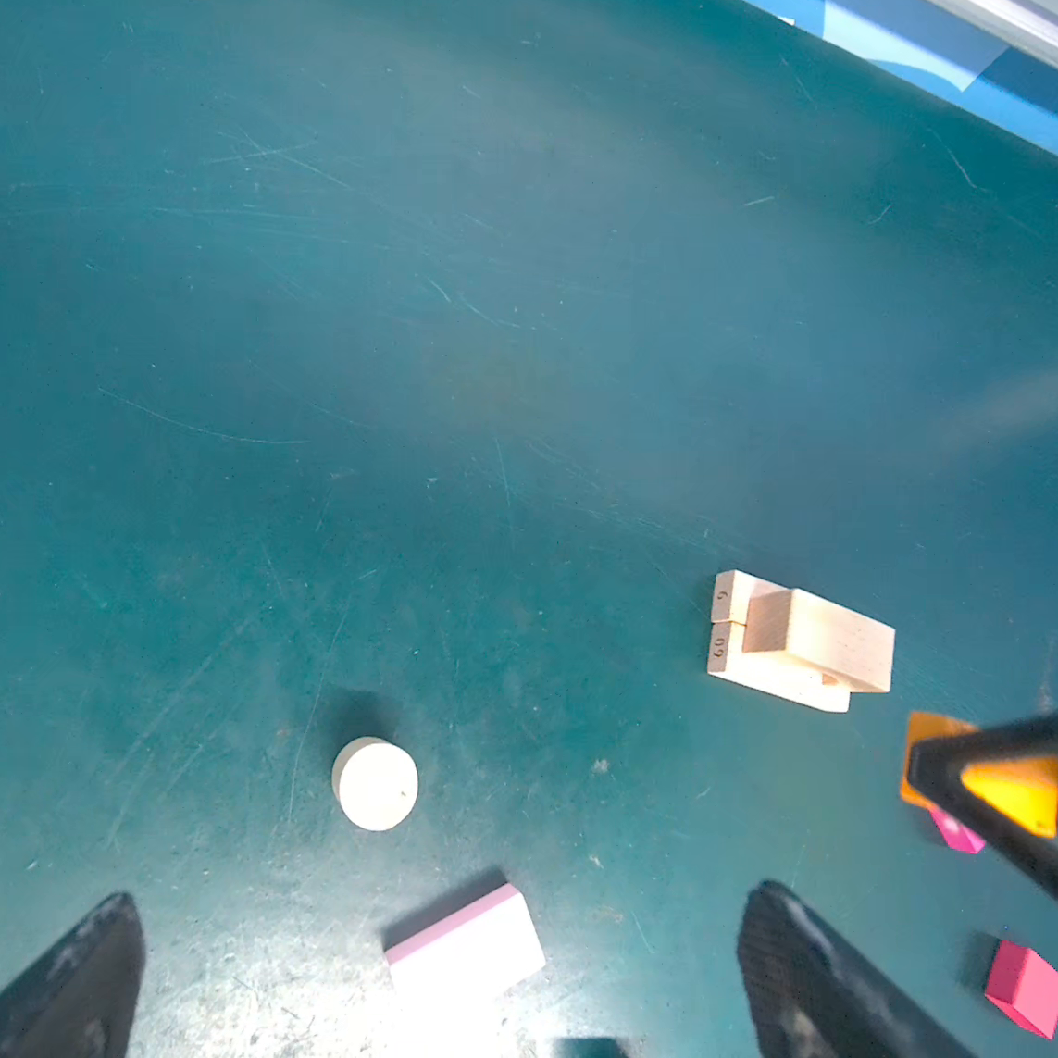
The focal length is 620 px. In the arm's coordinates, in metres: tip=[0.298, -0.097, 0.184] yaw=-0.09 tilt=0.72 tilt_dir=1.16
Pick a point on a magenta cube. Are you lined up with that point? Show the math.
Magenta cube: pixel (1028, 990)
Spot straight below the gripper: (320, 782)
Offset right in the picture: about 0.366 m
Offset up in the picture: about -0.107 m
Picture right, in the arm's axes = (cos(yaw), sin(yaw)) = (cos(-0.09), sin(-0.09)) = (0.996, -0.090)
Picture up, in the arm's axes = (-sin(yaw), cos(yaw)) = (0.090, 0.996)
Move = offset right * picture right + offset up * picture up = 0.366 * (0.996, -0.090) + (-0.107) * (0.090, 0.996) = (0.355, -0.140) m
New position = tip + move = (0.298, -0.097) + (0.355, -0.140) = (0.653, -0.237) m
Distance to move = sqrt(0.355^2 + (-0.140)^2) = 0.382 m
Lined up (within 0.02 m)? 0.382 >= 0.02, so no
